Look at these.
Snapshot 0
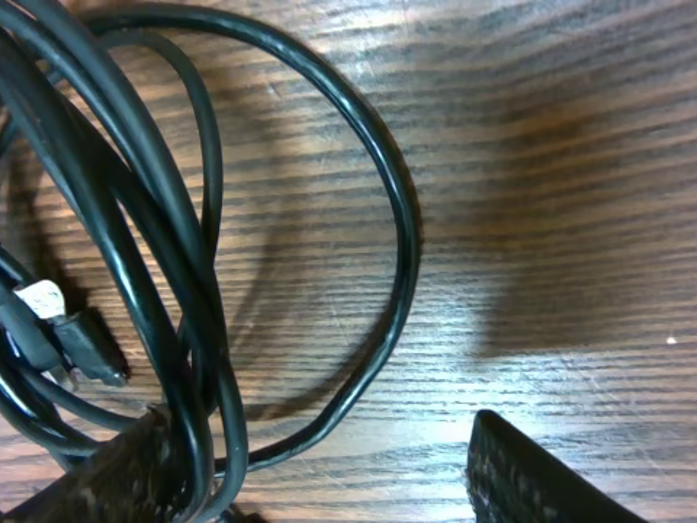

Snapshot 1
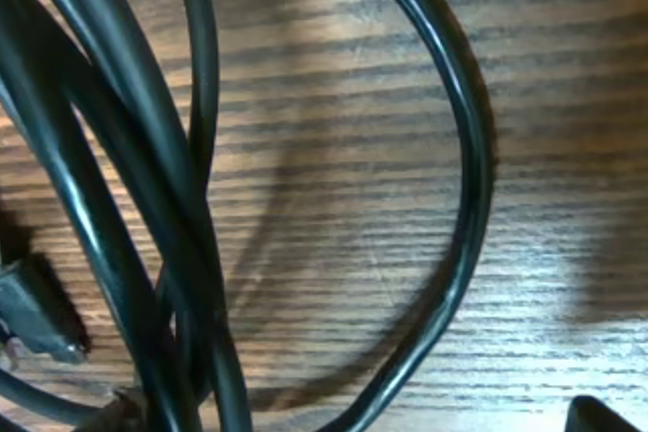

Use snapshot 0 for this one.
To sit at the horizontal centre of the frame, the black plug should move right.
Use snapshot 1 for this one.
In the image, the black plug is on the left.
